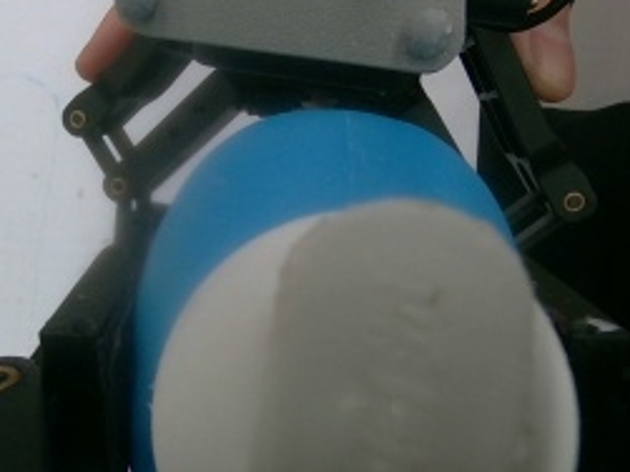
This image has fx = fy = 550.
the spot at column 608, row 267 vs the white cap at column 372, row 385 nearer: The white cap at column 372, row 385.
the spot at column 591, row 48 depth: 127.0 centimeters.
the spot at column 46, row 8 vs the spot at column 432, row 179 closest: The spot at column 432, row 179.
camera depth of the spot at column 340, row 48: 11.6 centimeters.
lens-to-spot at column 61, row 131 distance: 38.4 centimeters.
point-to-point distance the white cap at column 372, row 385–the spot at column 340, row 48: 7.9 centimeters.
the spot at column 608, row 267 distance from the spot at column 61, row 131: 46.5 centimeters.
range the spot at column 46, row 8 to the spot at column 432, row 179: 42.3 centimeters.
